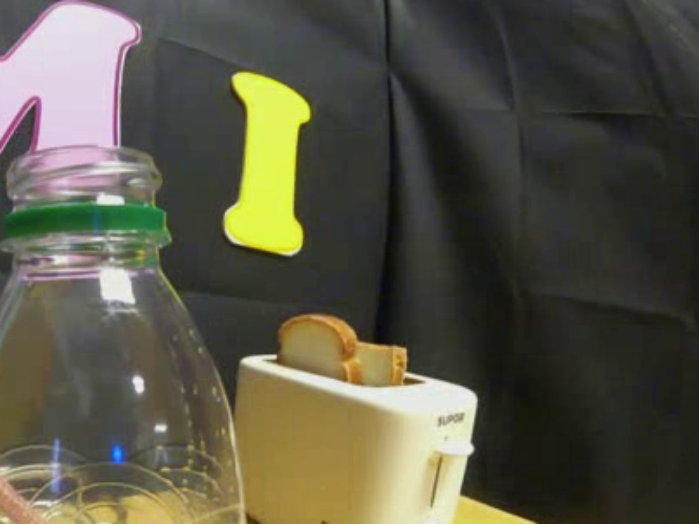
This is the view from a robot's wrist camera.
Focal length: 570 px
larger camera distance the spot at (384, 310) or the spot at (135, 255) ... the spot at (384, 310)
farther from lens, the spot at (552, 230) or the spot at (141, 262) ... the spot at (552, 230)
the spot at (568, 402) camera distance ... 0.900 meters
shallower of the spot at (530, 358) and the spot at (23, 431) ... the spot at (23, 431)
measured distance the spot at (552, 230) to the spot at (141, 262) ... 0.976 meters
